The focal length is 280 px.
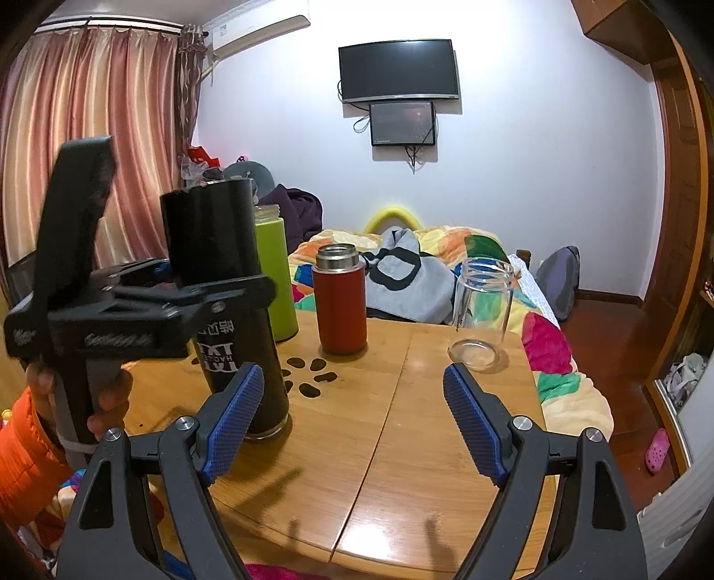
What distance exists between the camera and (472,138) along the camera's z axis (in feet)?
4.520

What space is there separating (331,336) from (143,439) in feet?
0.883

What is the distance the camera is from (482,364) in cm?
29.4

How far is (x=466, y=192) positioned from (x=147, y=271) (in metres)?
1.761

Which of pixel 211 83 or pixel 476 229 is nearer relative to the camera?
pixel 476 229

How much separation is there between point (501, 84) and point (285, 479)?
1.991m

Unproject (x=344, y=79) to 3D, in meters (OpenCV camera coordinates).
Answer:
(-0.042, -1.389, 1.365)

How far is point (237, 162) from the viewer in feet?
6.008

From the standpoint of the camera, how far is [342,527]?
0.138 meters

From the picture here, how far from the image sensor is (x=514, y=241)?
1576mm

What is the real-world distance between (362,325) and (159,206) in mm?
1939

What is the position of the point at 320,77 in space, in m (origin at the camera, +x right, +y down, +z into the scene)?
(-0.206, -1.486, 1.437)

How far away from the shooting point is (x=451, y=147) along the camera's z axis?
1.450 meters

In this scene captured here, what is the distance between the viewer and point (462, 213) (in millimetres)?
1622

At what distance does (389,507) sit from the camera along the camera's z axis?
151mm

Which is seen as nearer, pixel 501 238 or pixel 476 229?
pixel 476 229

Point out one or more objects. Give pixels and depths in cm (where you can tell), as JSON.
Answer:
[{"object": "colourful quilt", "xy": [446, 250], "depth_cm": 91.2}, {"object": "red flask", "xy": [339, 299], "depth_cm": 30.7}, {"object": "green bottle", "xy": [277, 277]}, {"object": "table", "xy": [402, 437], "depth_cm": 21.2}, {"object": "clear glass jar", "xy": [480, 308]}]

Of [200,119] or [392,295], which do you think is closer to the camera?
[392,295]
